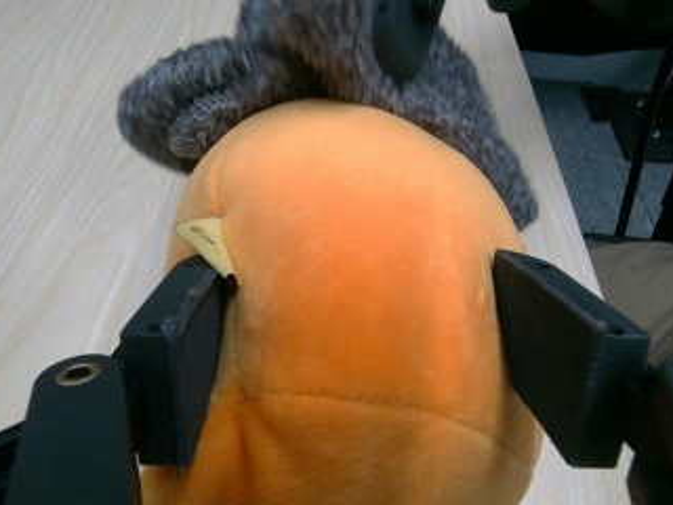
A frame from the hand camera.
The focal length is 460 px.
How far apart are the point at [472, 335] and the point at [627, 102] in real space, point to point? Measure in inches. 61.3 in
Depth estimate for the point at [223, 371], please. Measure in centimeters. 8.6 cm
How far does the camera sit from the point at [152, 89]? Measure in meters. 0.140 m
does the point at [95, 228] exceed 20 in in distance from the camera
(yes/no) no
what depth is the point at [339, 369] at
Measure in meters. 0.082 m
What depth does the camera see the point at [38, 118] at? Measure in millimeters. 303 mm
